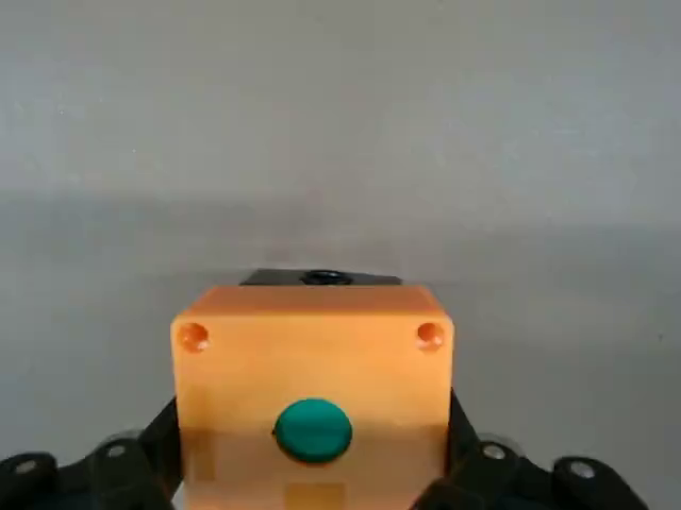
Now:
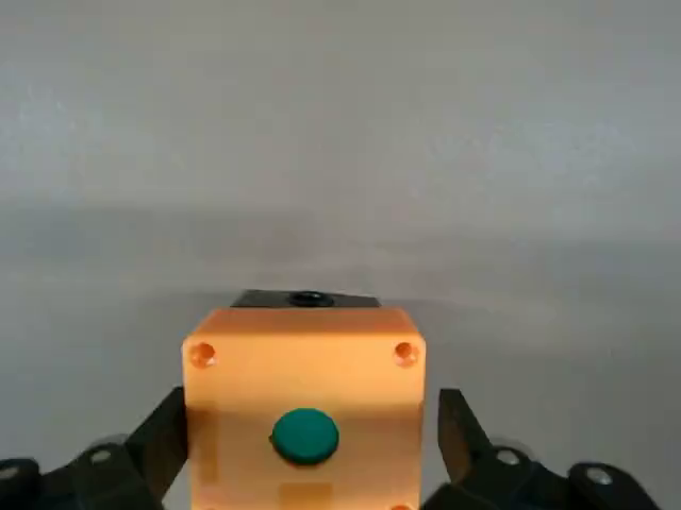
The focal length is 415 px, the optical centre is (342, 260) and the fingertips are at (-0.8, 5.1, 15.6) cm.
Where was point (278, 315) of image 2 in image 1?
[283, 292]
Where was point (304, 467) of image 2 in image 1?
[312, 465]
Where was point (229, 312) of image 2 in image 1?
[227, 290]
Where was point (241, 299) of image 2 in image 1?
[249, 278]
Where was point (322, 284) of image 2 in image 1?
[339, 263]
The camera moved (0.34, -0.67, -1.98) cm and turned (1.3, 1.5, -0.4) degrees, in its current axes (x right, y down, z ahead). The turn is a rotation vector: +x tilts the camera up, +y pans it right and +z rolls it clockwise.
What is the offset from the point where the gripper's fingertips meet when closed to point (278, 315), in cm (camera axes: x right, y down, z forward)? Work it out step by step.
Match in image 1: (283, 292)
Lens distortion: small
Corrected for the turn = (283, 292) rotated by (-1.3, -1.5, 0.4) degrees = (271, 301)
Disparity in y = 301 - 315 = -14 px
Pixels from centre = 301 - 260 = 41 px
Depth = (focal length · move down - pixels from centre · move ahead) / disparity = (415 · (-0.67) - 41 · (-1.98)) / (-14) = (-278.05 - (-81.18)) / (-14) = -196.87 / (-14) = 14.1 cm
Right of the camera = (x - centre x) · depth / focal length = (278 - 342) · 14.1 / 415 = -2.2 cm
Down from the camera = (y - centre y) · depth / focal length = (315 - 260) · 14.1 / 415 = 1.9 cm
Offset = (right, down, depth) - fingertips = (-2.2, 1.9, 14.1) - (-0.8, 5.1, 15.6) = (-1.4, -3.2, -1.5) cm
If I closed now, would that point be between the fingertips? no
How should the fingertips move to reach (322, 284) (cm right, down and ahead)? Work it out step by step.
Match in image 1: (339, 263)
Lens distortion: small
Corrected for the turn = (339, 263) rotated by (-1.3, -1.5, 0.4) degrees = (328, 272)
Disparity in y = 272 - 284 = -12 px
Pixels from centre = 272 - 260 = 12 px
Depth = (focal length · move down - pixels from centre · move ahead) / disparity = (415 · (-0.67) - 12 · (-1.98)) / (-12) = (-278.05 - (-23.76)) / (-12) = -254.29 / (-12) = 21.2 cm
Right of the camera = (x - centre x) · depth / focal length = (322 - 342) · 21.2 / 415 = -1.0 cm
Down from the camera = (y - centre y) · depth / focal length = (284 - 260) · 21.2 / 415 = 1.2 cm
Offset = (right, down, depth) - fingertips = (-1.0, 1.2, 21.2) - (-0.8, 5.1, 15.6) = (-0.2, -3.9, 5.6) cm
If I closed now, would that point be between the fingertips? no
